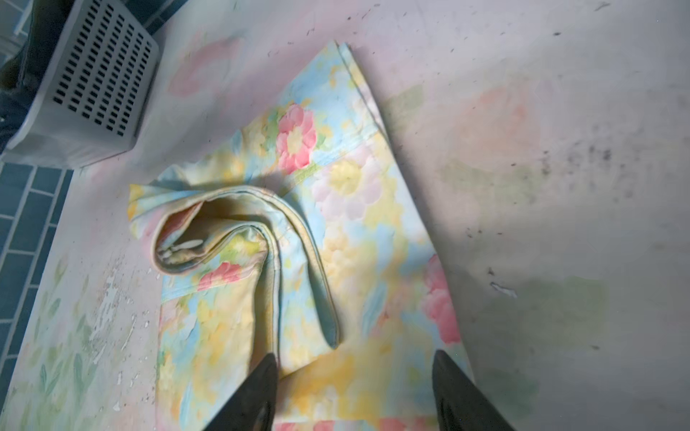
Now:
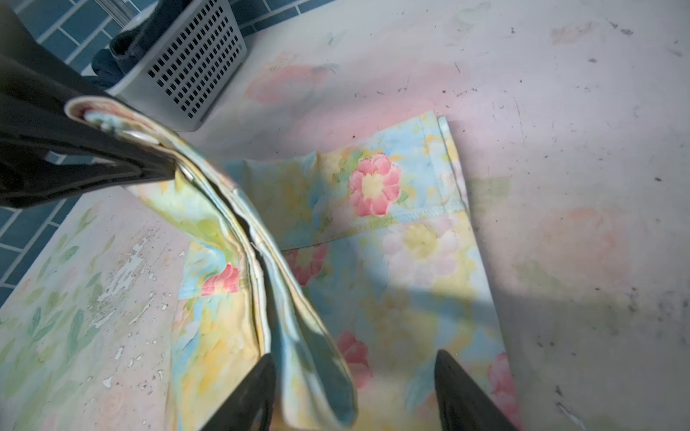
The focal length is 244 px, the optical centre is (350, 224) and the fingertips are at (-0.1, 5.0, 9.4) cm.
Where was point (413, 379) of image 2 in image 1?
[364, 307]
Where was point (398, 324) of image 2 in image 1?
[342, 263]
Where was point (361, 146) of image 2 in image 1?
[275, 104]
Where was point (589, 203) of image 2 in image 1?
[497, 82]
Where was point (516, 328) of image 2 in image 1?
[446, 228]
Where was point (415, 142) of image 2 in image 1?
[321, 80]
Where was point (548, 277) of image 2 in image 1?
[469, 170]
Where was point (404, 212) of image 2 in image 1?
[325, 155]
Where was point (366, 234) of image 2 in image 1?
[296, 189]
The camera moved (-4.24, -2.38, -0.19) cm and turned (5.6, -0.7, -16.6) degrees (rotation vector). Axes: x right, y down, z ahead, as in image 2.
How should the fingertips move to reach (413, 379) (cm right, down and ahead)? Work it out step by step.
In image 1: (364, 307)
Lens distortion: small
Without the rotation = (364, 307) rotated by (-5.6, 0.7, 16.6) degrees = (339, 335)
Parallax in x = 339 - 413 = -74 px
Pixels from centre = 339 - 350 = -11 px
Depth = (focal length * move right - pixels from centre * move ahead) / parallax = (244 * (-4.24) - (-11) * (-0.19)) / (-74) = (-1034.56 - 2.09) / (-74) = -1036.65 / (-74) = 14.0 cm
Right of the camera ≈ 3.6 cm
Down from the camera ≈ 8.4 cm
From the fingertips = (right, down, depth) - fingertips = (3.6, 8.4, 14.0) - (-0.1, 5.0, 9.4) = (3.7, 3.4, 4.6) cm
Between the fingers? no
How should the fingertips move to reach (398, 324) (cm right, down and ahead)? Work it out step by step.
In image 1: (342, 263)
Lens distortion: small
Without the rotation = (342, 263) rotated by (-5.6, 0.7, 16.6) degrees = (330, 284)
Parallax in x = 330 - 398 = -68 px
Pixels from centre = 330 - 350 = -20 px
Depth = (focal length * move right - pixels from centre * move ahead) / parallax = (244 * (-4.24) - (-20) * (-0.19)) / (-68) = (-1034.56 - 3.8) / (-68) = -1038.36 / (-68) = 15.3 cm
Right of the camera ≈ 3.0 cm
Down from the camera ≈ 5.9 cm
From the fingertips = (right, down, depth) - fingertips = (3.0, 5.9, 15.3) - (-0.1, 5.0, 9.4) = (3.1, 0.9, 5.9) cm
Between the fingers? no
